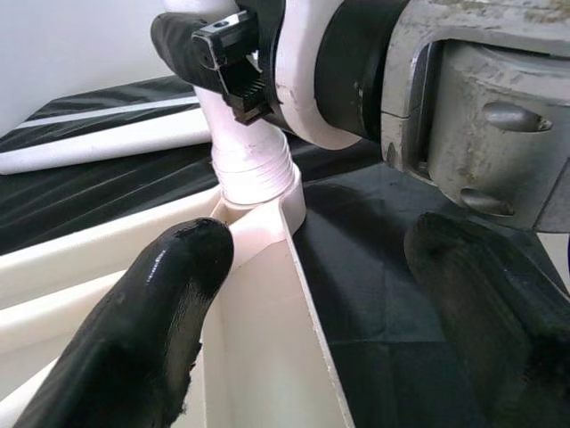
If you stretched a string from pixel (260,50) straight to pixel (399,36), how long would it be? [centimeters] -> They're about 5 cm apart.
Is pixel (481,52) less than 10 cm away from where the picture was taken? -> Yes
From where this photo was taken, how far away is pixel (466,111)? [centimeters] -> The depth is 7 cm.
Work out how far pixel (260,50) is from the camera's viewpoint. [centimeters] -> Roughly 12 cm.
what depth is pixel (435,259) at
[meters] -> It's 0.08 m away.
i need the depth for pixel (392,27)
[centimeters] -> Around 9 cm.
